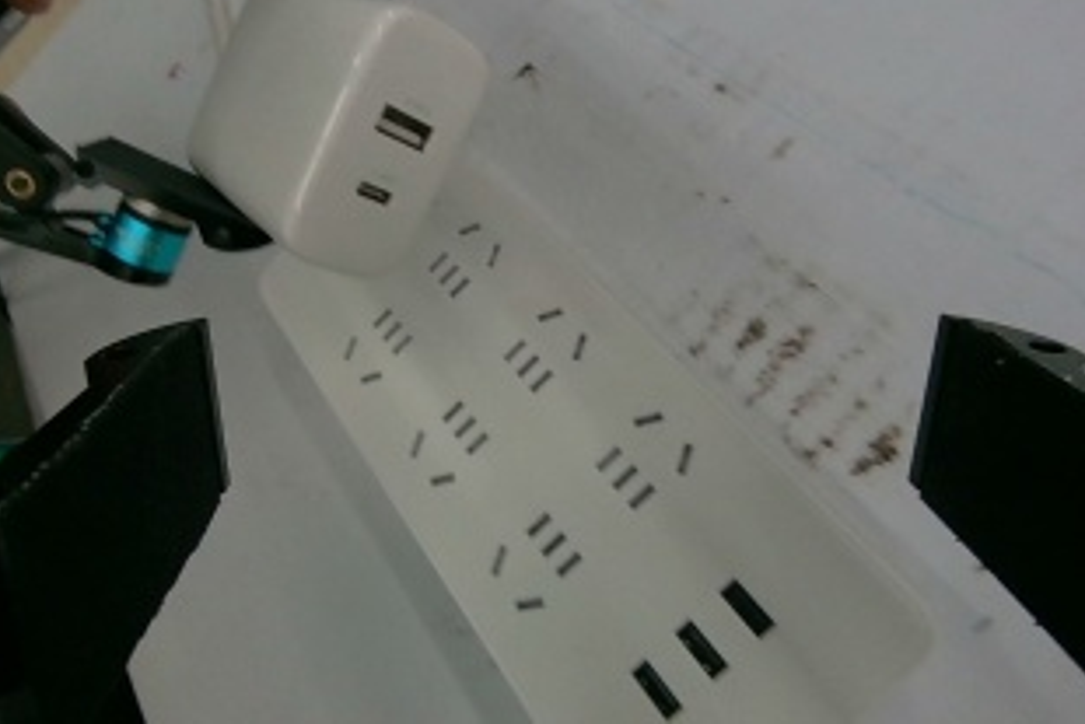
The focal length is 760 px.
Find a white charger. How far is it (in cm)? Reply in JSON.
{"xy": [348, 82], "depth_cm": 12.6}
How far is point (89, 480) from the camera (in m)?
0.071
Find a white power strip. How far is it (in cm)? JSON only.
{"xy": [670, 592], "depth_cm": 17.7}
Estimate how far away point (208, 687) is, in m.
0.258
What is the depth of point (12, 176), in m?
0.144
